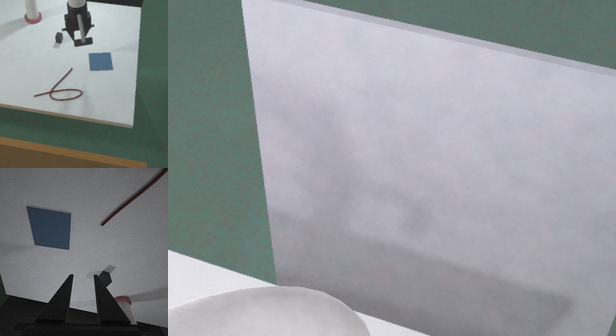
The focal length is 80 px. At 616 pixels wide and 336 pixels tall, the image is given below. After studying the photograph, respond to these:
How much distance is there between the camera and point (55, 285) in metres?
0.365

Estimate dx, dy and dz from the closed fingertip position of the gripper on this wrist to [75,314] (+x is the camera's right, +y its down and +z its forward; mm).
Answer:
(-54, 370, 390)

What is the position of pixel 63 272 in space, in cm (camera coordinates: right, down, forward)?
(-7.9, 8.0, 31.5)

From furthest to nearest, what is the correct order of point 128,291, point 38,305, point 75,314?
point 75,314, point 38,305, point 128,291

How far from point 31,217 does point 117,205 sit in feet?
0.691

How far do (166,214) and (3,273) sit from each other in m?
0.573

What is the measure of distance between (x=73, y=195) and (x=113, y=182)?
8.5 centimetres

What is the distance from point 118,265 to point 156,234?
13.7 centimetres

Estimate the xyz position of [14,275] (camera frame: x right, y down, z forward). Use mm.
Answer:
(-287, 98, 335)

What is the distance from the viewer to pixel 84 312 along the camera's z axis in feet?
1.850

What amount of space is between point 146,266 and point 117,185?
0.266m

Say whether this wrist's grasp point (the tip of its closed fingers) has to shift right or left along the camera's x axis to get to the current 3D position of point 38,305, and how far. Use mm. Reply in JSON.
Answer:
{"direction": "left", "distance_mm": 280}

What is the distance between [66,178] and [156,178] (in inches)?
6.79

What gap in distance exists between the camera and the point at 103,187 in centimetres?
16.8

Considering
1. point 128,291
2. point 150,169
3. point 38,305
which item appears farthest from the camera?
point 38,305

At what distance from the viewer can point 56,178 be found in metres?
0.162

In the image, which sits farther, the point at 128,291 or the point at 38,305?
the point at 38,305

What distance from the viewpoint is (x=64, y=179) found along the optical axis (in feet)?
0.534

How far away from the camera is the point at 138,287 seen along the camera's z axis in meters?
0.353

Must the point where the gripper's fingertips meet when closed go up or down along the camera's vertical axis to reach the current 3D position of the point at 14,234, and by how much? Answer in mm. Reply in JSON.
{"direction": "up", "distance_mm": 92}

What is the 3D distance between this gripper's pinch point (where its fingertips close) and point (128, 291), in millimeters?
340

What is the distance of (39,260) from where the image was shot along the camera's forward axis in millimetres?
286

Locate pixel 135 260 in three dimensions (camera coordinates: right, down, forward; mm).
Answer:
(172, 28, 270)

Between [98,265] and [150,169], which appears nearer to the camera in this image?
[150,169]

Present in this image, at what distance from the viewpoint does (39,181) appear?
0.543ft

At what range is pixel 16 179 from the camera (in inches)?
6.49
